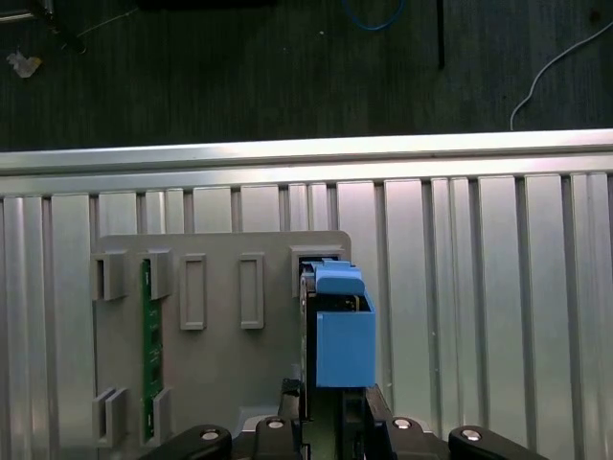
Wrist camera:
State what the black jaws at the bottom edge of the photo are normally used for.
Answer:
gripping and holding objects
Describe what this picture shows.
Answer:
A black gripper holds a blue part over a grey fixture plate with slots and a green circuit board, on a ribbed metal surface above a dark floor.
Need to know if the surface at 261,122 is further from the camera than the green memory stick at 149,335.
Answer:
Yes
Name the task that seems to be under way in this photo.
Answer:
inserting or removing a part in a fixture
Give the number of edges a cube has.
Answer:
twelve
